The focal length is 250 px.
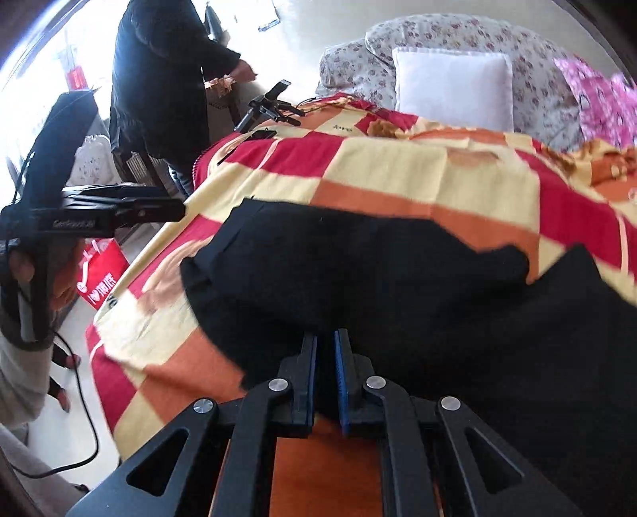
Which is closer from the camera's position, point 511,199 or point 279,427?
point 279,427

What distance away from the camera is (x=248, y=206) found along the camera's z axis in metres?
0.26

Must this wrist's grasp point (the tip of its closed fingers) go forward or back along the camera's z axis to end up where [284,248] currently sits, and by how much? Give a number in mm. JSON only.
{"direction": "forward", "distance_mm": 62}

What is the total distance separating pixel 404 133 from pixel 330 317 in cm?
63.2

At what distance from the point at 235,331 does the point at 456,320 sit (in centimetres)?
14.9

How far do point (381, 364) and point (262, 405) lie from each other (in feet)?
0.24

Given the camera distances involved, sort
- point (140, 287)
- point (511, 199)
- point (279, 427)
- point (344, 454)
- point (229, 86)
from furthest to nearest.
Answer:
1. point (229, 86)
2. point (140, 287)
3. point (511, 199)
4. point (344, 454)
5. point (279, 427)

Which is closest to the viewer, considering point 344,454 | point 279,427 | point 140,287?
point 279,427

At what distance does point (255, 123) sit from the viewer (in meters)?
0.64

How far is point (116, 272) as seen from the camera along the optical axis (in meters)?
1.00

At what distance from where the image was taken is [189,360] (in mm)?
180

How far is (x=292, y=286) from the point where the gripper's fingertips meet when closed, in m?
0.05

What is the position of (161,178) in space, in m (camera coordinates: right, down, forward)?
(-1.175, -0.687, 1.401)

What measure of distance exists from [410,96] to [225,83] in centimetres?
142.8

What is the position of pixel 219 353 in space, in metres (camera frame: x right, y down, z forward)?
(-0.084, 0.065, 0.178)

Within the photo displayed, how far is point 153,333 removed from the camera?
209mm

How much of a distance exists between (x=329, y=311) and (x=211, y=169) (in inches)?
23.72

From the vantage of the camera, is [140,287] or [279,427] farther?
[140,287]

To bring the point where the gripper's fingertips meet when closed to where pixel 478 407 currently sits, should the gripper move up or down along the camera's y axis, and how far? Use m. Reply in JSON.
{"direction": "down", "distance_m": 0.033}

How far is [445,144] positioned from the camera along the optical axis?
1.191 feet

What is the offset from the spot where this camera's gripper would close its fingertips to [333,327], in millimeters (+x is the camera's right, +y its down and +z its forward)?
(5, -5, 10)

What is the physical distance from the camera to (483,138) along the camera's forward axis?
1.237ft

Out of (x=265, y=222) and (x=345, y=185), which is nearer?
(x=265, y=222)

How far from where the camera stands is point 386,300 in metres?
0.14

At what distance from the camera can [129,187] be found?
7.11 inches

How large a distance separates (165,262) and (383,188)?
294 mm

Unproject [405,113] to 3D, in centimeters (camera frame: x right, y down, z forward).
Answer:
(24.1, -47.0, 58.1)
